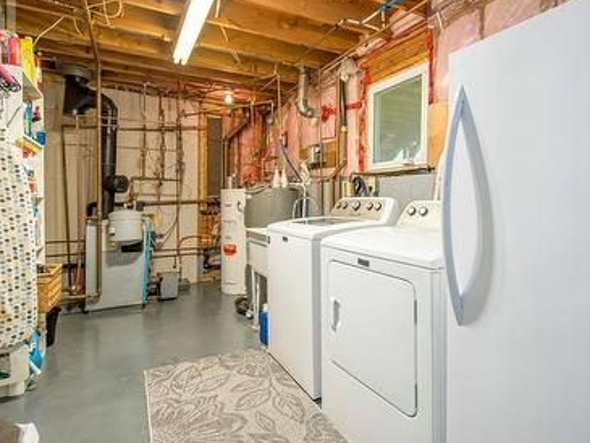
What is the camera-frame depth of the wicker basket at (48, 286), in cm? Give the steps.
Edges: (47, 264), (46, 314)
Real size parallel to the image plane ≈ 35.6 cm
Size in pixels = sqrt((47 - 46)^2 + (314 - 264)^2) = 50 px
Focal length ≈ 360 px
Depth = focal length * real size / size in pixels = 360 * 35.6 / 50 = 256.3 cm
